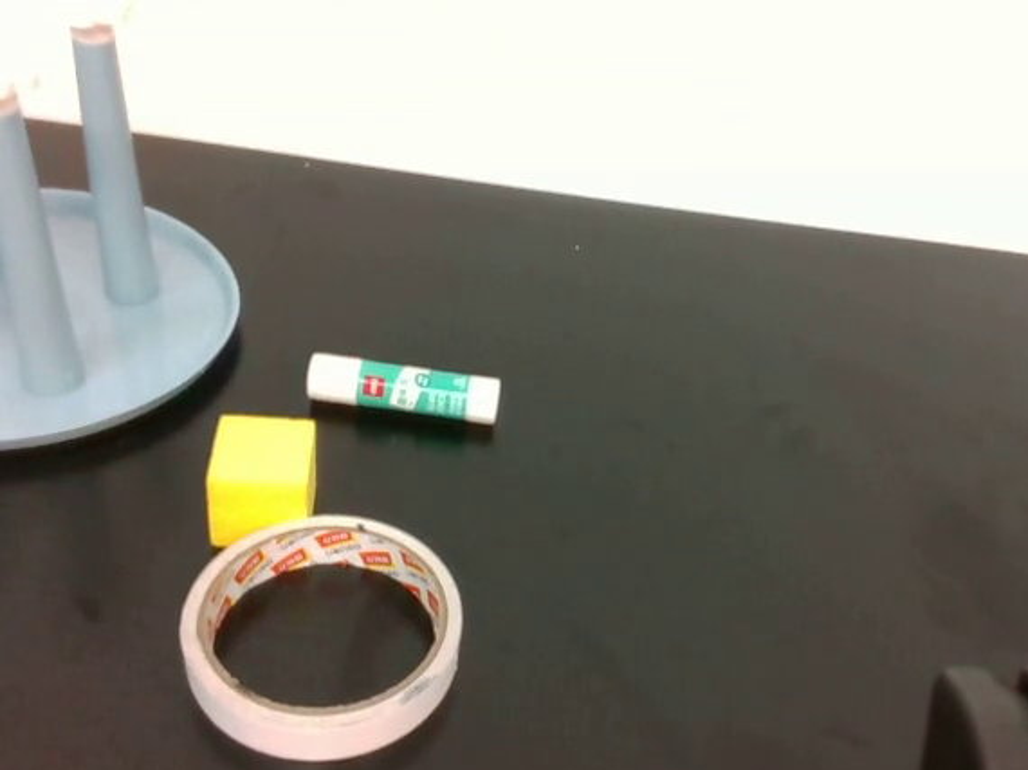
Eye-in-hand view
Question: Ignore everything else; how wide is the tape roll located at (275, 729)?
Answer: The span of the tape roll located at (275, 729) from edge to edge is 9.0 cm.

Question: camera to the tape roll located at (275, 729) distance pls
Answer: In camera coordinates, the tape roll located at (275, 729) has a depth of 34.3 cm.

